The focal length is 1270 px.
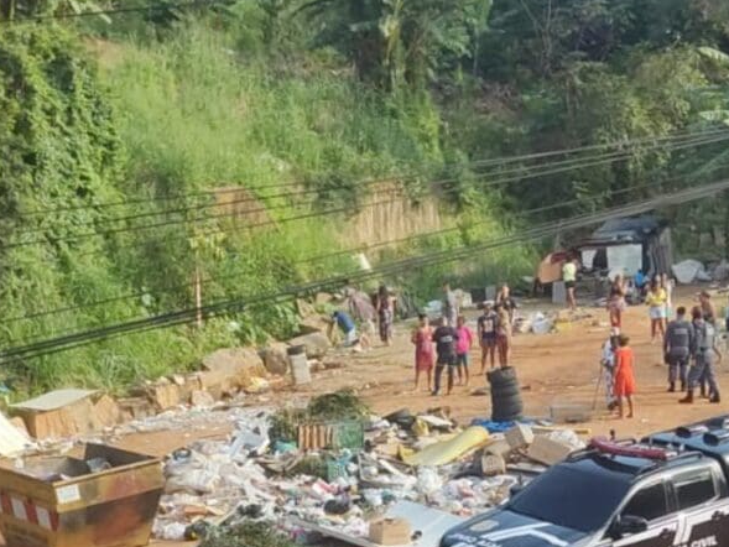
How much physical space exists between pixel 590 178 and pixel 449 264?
24.4 feet

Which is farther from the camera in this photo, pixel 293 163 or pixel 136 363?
pixel 293 163

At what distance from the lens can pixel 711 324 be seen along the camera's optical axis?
22.0m

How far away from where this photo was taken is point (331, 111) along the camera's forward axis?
44.3 meters

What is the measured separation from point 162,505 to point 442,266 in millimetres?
23935

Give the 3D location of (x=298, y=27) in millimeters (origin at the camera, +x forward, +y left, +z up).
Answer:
(47757, 2454, 9182)

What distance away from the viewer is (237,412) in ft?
82.9

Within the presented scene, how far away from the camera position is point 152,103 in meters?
39.3

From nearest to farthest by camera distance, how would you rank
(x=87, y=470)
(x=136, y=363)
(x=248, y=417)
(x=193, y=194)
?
(x=87, y=470), (x=248, y=417), (x=136, y=363), (x=193, y=194)

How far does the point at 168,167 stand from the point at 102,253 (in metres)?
4.33

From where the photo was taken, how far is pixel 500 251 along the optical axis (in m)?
40.9

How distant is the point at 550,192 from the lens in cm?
4632

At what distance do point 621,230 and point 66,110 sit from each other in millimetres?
17191

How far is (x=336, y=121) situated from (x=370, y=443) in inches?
1022

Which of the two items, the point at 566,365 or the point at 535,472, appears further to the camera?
the point at 566,365

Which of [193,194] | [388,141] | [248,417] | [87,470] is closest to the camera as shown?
[87,470]

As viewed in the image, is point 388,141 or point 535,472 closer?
point 535,472

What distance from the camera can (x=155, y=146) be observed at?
121 feet

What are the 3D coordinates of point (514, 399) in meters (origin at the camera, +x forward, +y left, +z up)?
(20.50, -2.42, -2.03)

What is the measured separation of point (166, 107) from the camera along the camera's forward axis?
130 ft

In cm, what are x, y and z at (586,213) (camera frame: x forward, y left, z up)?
(4301, -749, 203)

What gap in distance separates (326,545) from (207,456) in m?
4.47

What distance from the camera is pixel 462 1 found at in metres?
43.8
